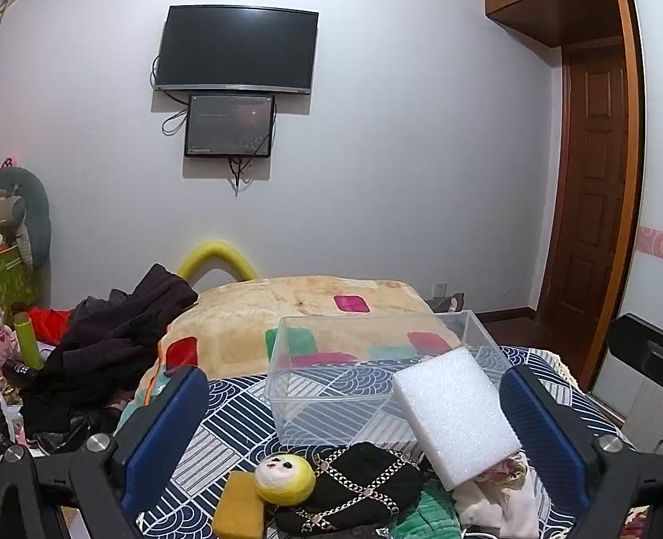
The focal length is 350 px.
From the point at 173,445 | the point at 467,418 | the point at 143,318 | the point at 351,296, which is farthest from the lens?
the point at 351,296

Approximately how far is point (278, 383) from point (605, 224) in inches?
84.39

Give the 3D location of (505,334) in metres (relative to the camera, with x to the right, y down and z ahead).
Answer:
(1.129, 0.427, 2.080)

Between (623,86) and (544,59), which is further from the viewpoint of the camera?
(544,59)

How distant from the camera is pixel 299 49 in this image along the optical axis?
4.604ft

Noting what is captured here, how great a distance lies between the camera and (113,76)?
125.2 cm

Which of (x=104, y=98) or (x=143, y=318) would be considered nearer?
(x=143, y=318)

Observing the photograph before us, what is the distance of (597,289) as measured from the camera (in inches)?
66.90

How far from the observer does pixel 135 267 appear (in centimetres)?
154.1

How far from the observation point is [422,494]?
24.8 cm

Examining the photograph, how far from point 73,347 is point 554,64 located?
2988 millimetres

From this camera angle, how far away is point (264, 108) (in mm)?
1442

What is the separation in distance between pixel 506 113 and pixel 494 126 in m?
0.146

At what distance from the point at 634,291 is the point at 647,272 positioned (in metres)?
0.100

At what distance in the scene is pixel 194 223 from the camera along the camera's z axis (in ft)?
5.157

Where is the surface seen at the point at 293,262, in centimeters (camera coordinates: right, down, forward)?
(-19.2, -3.5, 176.0)

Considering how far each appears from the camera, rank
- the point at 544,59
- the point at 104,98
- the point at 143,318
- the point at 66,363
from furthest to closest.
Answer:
the point at 544,59, the point at 104,98, the point at 143,318, the point at 66,363

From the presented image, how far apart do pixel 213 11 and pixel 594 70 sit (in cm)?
225.1

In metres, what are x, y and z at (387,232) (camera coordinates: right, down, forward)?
(0.295, -0.196, 1.854)

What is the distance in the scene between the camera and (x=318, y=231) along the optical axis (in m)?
1.750

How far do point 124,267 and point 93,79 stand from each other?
946mm

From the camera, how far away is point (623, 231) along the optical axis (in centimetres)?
101.8
